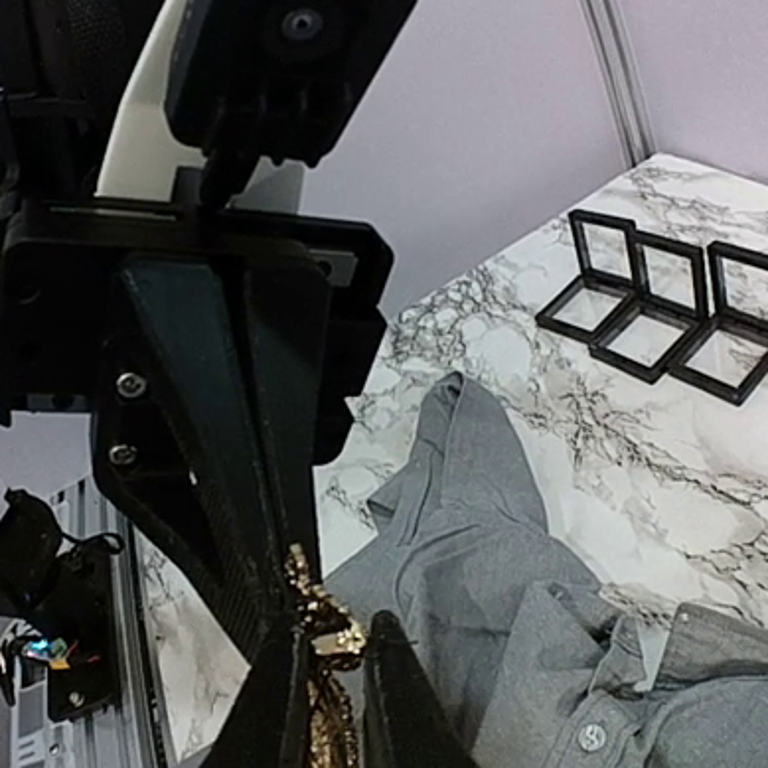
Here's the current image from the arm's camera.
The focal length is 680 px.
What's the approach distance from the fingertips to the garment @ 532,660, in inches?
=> 4.3
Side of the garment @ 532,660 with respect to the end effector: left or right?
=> right
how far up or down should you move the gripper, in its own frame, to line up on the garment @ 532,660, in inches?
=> 7.0 down
